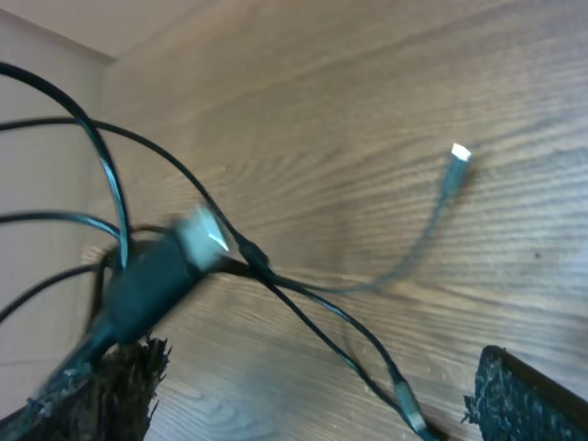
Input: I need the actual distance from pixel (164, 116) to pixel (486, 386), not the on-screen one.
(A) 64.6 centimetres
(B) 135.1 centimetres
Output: (A)
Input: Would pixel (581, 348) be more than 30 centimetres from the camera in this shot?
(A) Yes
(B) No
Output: (B)
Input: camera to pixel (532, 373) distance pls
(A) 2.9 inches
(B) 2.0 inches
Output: (A)
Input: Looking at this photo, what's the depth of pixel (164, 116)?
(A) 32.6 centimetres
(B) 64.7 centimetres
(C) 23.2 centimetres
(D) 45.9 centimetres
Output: (B)
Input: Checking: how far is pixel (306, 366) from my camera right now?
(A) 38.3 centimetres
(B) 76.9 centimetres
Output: (A)
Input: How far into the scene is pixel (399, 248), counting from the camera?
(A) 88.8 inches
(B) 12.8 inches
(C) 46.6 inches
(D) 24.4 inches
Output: (B)
